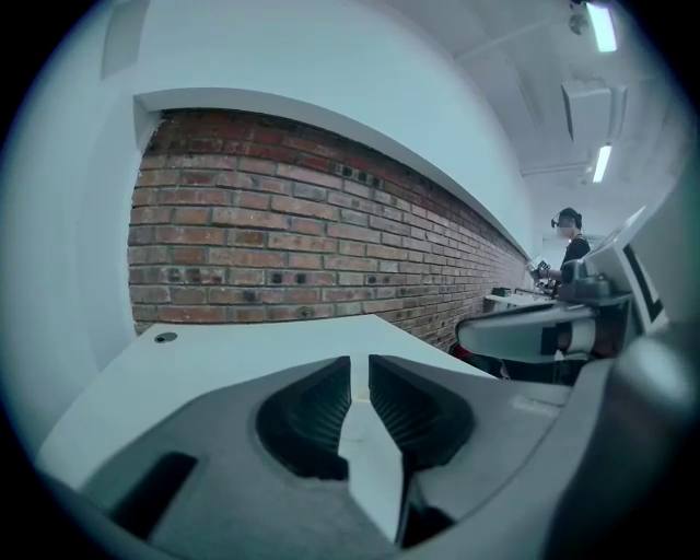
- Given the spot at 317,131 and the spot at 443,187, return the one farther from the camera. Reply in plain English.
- Probably the spot at 443,187.
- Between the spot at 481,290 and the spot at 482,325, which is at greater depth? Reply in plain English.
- I'd go with the spot at 481,290.
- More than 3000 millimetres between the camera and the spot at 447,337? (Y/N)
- N
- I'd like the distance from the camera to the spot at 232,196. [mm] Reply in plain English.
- About 404 millimetres from the camera.
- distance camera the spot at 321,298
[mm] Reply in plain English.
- About 589 millimetres.
